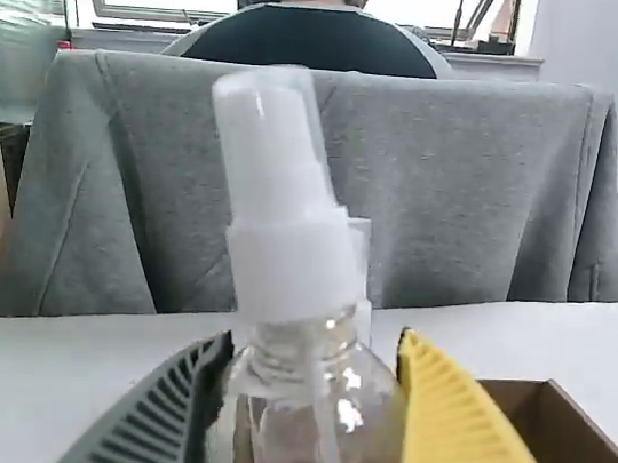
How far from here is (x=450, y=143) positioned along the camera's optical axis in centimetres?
42.7

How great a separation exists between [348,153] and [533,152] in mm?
161

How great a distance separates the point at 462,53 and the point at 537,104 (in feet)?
6.81

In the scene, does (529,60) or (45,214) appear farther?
(529,60)

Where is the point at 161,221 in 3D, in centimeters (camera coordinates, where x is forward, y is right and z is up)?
(43.7, -12.5, 0.9)

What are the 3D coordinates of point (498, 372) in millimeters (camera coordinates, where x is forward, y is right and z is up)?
(350, 127, -94)

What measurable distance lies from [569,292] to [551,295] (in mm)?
25

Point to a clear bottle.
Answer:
[302, 432]

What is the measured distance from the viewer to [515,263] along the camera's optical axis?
48.2 centimetres

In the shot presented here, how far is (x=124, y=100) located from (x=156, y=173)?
6.1 cm

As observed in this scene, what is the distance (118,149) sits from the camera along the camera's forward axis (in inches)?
16.18

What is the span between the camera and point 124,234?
427mm

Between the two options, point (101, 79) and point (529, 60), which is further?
point (529, 60)

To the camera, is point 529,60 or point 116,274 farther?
point 529,60

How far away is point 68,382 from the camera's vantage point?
319 mm

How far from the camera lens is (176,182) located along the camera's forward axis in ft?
1.40

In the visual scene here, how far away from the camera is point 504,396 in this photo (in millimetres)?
266

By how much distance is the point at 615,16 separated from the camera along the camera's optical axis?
7.340 feet
